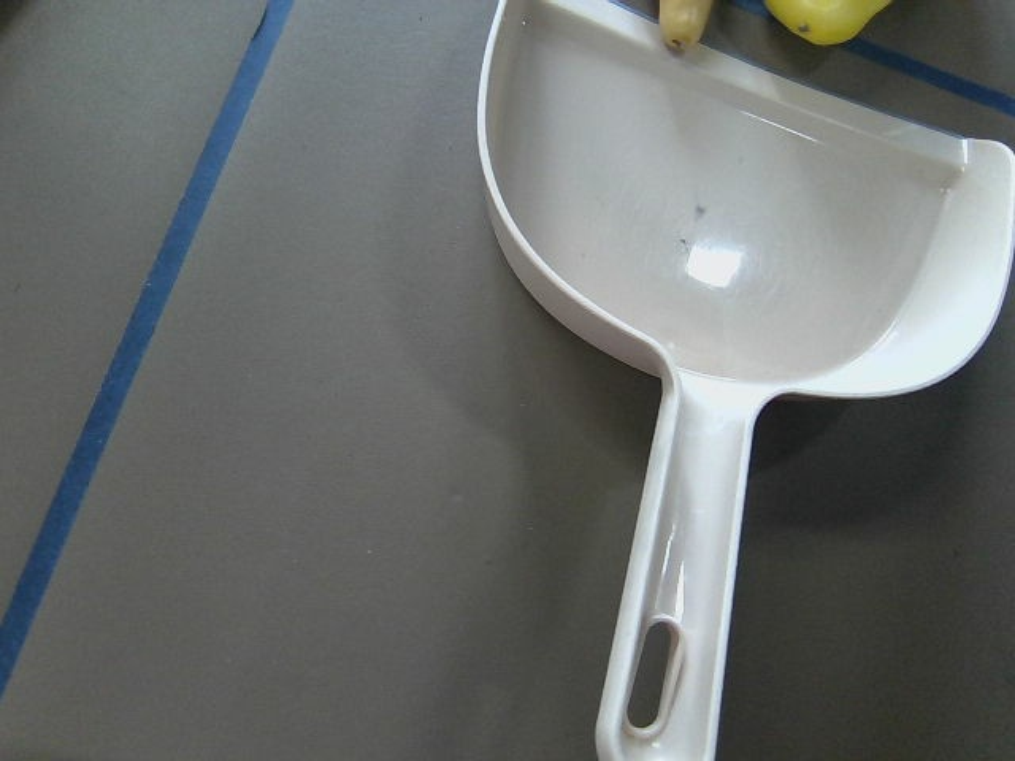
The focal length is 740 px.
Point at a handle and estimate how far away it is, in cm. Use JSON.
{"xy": [682, 569], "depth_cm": 22.5}
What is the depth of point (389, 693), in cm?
27.3
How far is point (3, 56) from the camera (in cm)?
29.4
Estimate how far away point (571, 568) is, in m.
0.289
